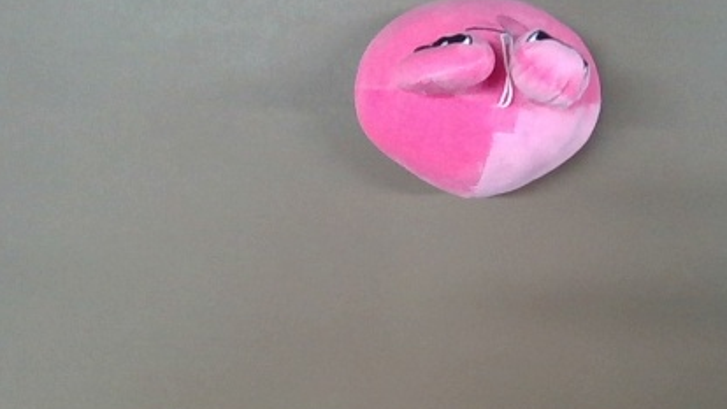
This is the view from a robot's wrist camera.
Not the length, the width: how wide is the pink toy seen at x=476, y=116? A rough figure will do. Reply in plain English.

Roughly 167 mm.

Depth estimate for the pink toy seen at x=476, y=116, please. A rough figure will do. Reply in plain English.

I'd estimate 449 mm.

